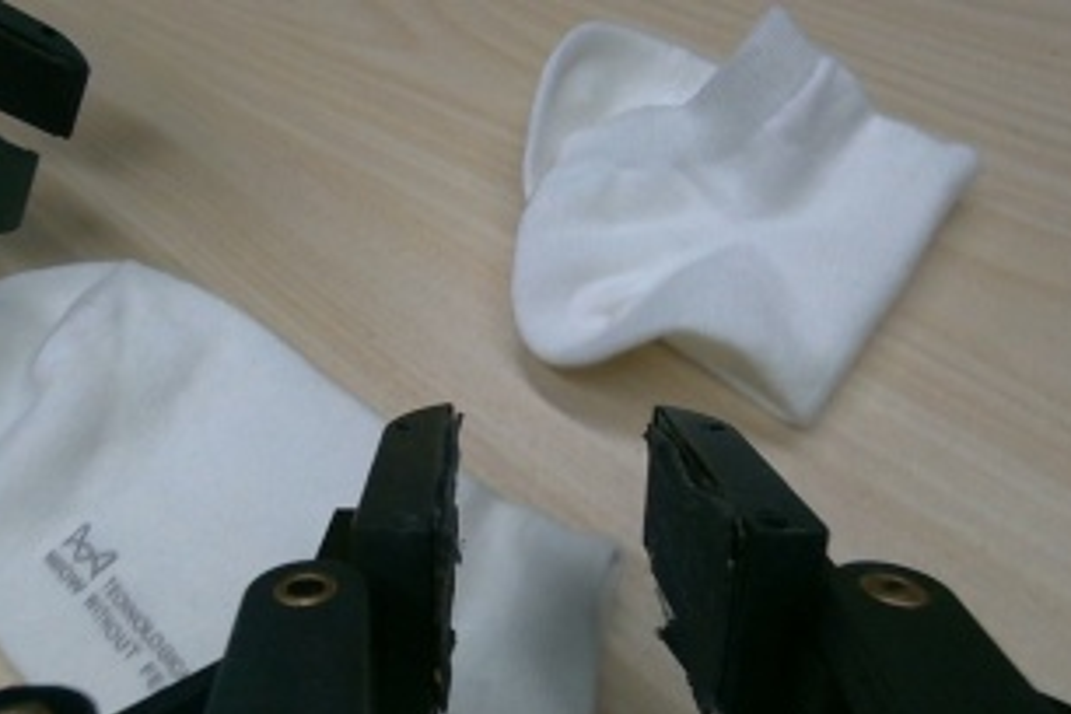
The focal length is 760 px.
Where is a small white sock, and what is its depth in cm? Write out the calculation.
Position in the image: (740, 201)
Edge pixels: (525, 153), (923, 250)
Apparent size = sqrt((923 - 525)^2 + (250 - 153)^2) = 410 px
Actual size: about 8.9 cm
Depth = focal length * actual size / apparent size = 760 * 8.9 / 410 = 16.5 cm
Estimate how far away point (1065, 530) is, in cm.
13.5
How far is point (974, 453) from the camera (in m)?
0.14
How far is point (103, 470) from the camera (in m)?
0.16
